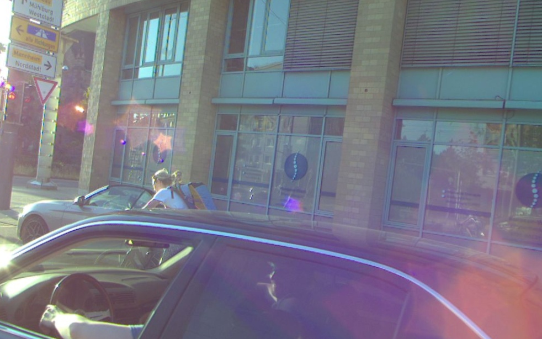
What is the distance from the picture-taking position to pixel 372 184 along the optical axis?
12.6 m

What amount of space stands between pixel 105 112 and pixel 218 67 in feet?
18.5

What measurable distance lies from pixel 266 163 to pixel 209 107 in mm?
2480

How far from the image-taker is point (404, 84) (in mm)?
13173

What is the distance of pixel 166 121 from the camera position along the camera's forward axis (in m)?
20.6

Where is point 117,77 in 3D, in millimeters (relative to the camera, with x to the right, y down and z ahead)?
(-5704, -3305, 19659)

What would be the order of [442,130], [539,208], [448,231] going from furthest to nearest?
1. [442,130]
2. [448,231]
3. [539,208]

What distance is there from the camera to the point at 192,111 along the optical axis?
15833mm

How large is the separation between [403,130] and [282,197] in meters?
3.59

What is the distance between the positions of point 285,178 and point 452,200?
4209 mm

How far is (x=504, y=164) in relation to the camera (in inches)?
476

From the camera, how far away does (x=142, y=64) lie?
61.5 ft

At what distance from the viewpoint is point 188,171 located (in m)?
15.7

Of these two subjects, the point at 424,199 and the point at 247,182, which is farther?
the point at 247,182

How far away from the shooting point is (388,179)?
13189mm

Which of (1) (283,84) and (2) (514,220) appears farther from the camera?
(1) (283,84)

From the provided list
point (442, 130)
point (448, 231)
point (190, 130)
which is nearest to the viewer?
point (448, 231)

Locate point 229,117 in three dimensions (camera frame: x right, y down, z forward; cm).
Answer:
(-135, -155, 1708)

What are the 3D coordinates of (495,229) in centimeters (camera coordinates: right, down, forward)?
(462, 122, 1205)

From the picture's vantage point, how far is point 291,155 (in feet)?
47.9

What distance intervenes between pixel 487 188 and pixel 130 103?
38.5 feet

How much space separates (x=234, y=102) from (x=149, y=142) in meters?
4.25

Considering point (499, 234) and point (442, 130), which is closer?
point (499, 234)
